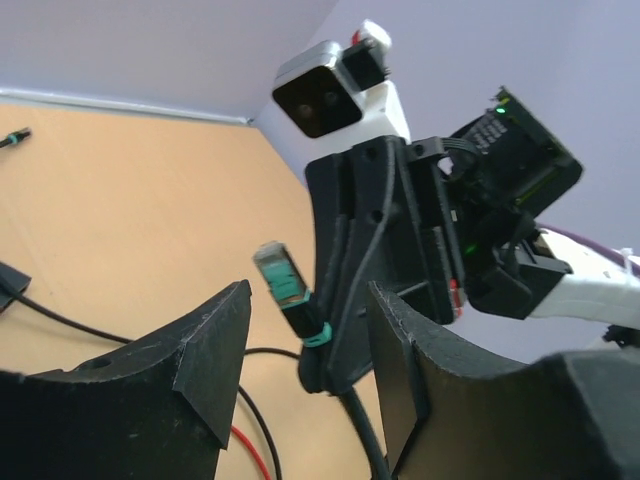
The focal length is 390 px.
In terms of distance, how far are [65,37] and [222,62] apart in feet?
0.938

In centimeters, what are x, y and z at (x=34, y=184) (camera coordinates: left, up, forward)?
(35.8, 7.6, 48.1)

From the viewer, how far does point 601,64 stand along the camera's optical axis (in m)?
0.620

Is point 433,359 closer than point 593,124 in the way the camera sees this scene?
Yes

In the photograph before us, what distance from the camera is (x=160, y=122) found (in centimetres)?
72.6

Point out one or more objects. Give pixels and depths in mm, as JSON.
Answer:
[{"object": "plug", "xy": [285, 292], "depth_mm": 141}]

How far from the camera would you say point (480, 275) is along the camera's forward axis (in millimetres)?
271

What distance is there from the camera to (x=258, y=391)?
0.501m

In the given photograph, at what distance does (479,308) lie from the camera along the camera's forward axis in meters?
0.288

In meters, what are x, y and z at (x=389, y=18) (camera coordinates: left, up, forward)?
(-0.134, 0.455, 0.778)

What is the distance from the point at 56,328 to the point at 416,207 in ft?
1.278

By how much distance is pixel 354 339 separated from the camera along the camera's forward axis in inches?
6.26

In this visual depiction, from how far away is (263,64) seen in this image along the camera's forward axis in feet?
2.789

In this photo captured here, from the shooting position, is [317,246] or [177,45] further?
[177,45]

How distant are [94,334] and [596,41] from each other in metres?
0.826

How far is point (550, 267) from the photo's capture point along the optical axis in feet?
0.927

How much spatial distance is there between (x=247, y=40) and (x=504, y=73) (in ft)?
1.603

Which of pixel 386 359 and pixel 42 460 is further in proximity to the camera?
pixel 386 359
